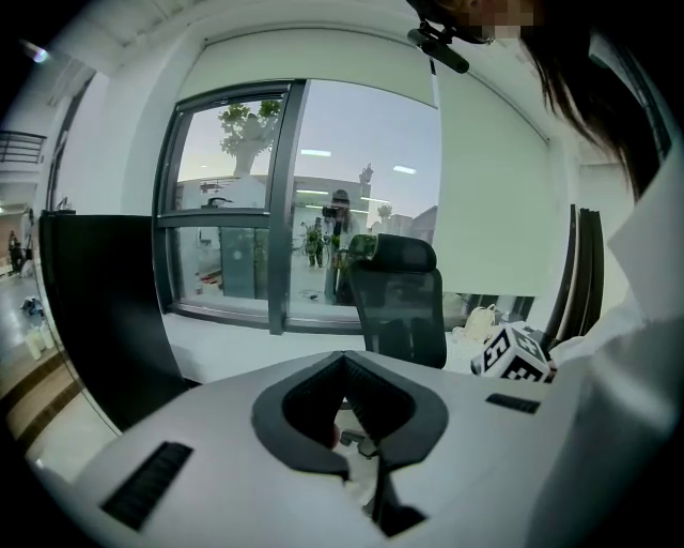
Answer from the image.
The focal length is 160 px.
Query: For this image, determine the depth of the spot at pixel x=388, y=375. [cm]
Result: 7 cm
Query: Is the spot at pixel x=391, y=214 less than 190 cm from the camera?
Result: yes
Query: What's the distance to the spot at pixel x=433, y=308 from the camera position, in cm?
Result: 74 cm
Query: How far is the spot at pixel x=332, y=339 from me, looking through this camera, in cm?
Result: 94 cm
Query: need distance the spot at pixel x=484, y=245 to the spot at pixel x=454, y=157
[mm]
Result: 606 mm
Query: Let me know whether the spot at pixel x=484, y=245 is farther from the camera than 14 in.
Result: yes
